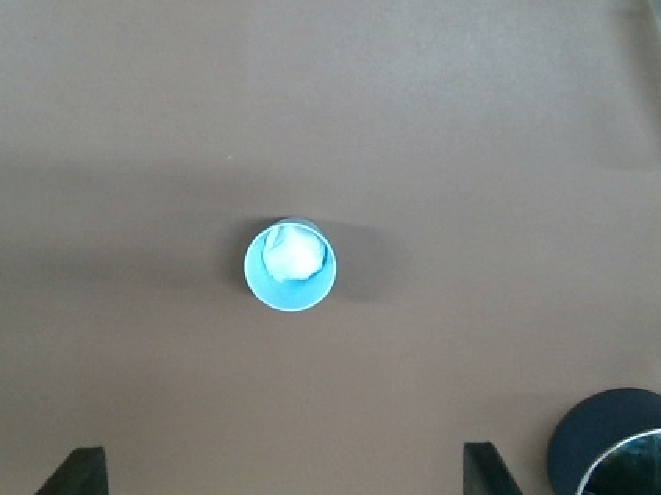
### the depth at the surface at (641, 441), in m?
~0.545 metres.

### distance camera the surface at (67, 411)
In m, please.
~0.626 metres.

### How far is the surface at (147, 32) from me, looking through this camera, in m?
~0.534 metres.

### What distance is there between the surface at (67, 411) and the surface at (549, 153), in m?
~0.544 metres.

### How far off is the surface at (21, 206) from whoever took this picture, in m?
~0.574 metres.

